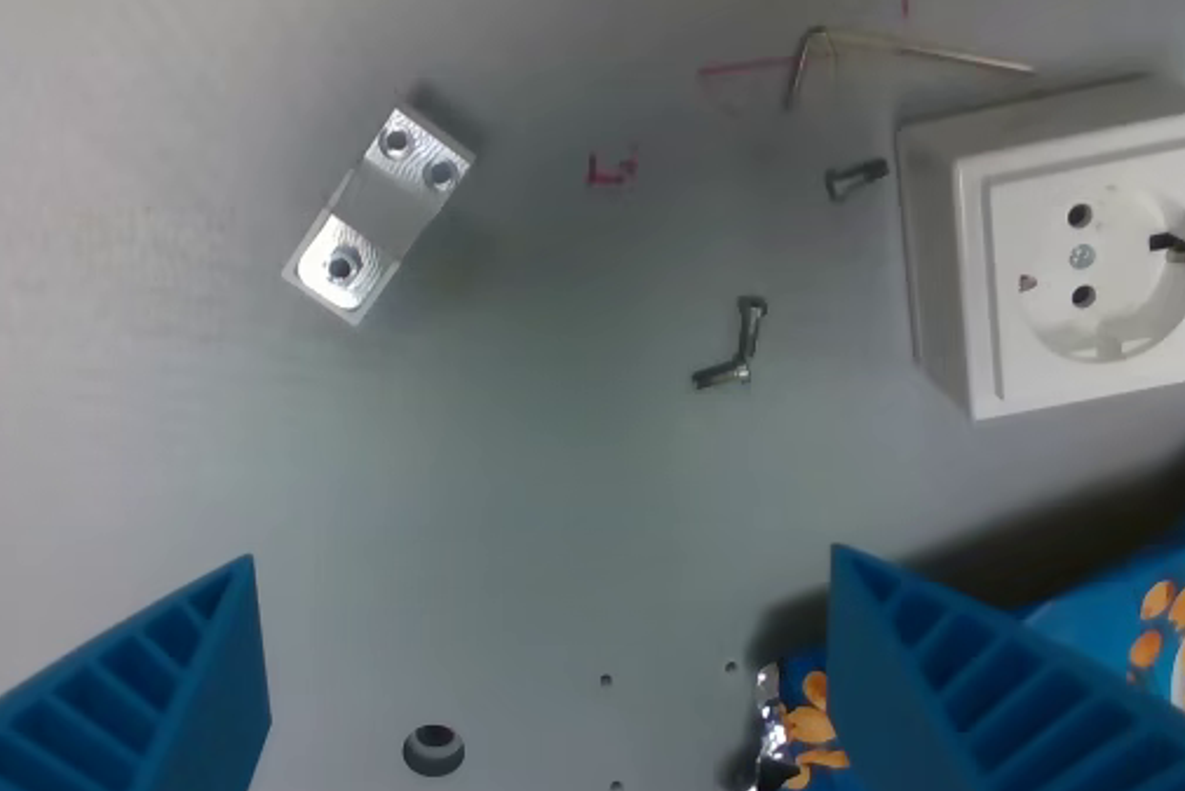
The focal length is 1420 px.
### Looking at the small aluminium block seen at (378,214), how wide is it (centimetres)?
My estimate is 2.2 centimetres.

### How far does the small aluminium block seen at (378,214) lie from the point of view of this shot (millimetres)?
The camera is 335 millimetres from the small aluminium block seen at (378,214).

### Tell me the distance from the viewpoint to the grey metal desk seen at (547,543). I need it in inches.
Close to 15.8 inches.

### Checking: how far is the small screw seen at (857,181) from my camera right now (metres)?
Looks like 0.360 metres.

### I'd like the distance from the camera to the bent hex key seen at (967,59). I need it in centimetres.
The camera is 34.8 centimetres from the bent hex key seen at (967,59).

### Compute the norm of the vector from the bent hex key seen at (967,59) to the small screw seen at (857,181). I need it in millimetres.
Looks like 38 millimetres.

